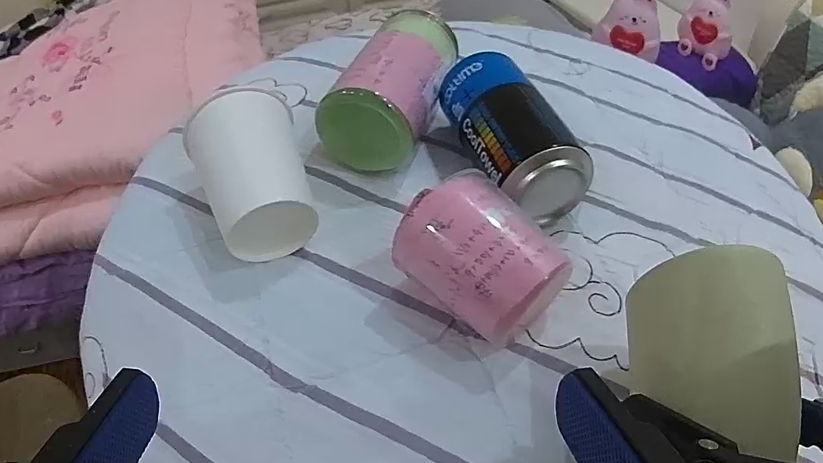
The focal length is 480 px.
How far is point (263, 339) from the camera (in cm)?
24.0
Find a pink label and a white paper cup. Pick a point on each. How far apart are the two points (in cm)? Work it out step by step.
Pink label: pixel (401, 66), depth ~ 29.6 cm
White paper cup: pixel (240, 141), depth ~ 25.9 cm
Gap in the image plane ~ 10.9 cm
Depth gap = 29.6 - 25.9 = 3.7 cm
Straight-line distance = sqrt(gap in the image plane**2 + depth gap**2) = sqrt(10.9**2 + 3.7**2) = 11.5 cm
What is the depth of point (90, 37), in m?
0.943
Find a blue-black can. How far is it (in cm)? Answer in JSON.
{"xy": [514, 134], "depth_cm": 25.4}
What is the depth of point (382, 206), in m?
0.299
